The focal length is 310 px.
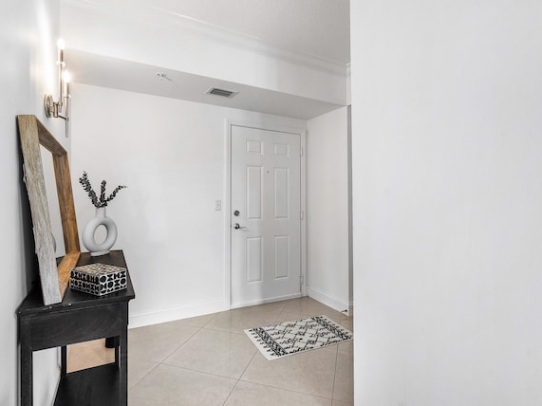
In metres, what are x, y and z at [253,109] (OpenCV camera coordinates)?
(-0.19, -1.04, 3.42)

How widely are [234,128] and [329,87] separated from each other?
43.1 inches

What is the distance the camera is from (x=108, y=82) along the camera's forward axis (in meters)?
2.62

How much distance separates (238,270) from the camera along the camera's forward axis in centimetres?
343

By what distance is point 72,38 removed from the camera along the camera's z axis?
2098 millimetres

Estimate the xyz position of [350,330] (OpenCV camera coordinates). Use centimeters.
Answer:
(73, 117, 284)

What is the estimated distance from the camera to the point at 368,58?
1.46 metres

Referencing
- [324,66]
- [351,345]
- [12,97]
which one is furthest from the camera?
[324,66]

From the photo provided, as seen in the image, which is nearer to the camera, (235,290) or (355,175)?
(355,175)

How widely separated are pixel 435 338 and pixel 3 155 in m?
1.59

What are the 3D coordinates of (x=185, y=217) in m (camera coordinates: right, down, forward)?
(-0.87, 0.15, 3.12)

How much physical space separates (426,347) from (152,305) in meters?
2.49

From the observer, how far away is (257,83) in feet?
9.08

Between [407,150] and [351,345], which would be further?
[351,345]

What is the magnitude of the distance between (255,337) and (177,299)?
0.91m

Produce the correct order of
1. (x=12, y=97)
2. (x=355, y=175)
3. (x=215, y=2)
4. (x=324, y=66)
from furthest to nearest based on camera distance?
(x=324, y=66) > (x=215, y=2) > (x=355, y=175) > (x=12, y=97)

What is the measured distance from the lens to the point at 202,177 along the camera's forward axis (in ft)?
10.5

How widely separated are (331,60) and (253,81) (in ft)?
2.92

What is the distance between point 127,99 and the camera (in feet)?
9.32

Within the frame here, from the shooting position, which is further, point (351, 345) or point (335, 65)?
point (335, 65)

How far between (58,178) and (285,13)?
1905 millimetres

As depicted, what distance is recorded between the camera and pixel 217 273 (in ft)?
10.8

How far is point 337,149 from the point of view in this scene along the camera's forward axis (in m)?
3.45
